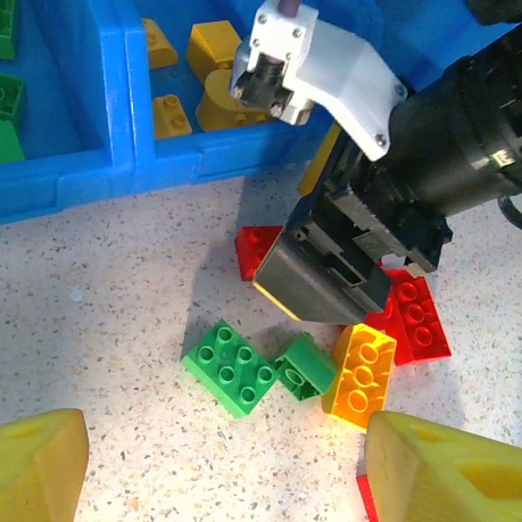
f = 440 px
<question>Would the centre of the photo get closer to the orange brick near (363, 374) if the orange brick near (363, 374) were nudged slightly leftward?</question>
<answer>yes</answer>
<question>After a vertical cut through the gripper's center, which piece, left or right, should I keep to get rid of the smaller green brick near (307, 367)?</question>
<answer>left</answer>
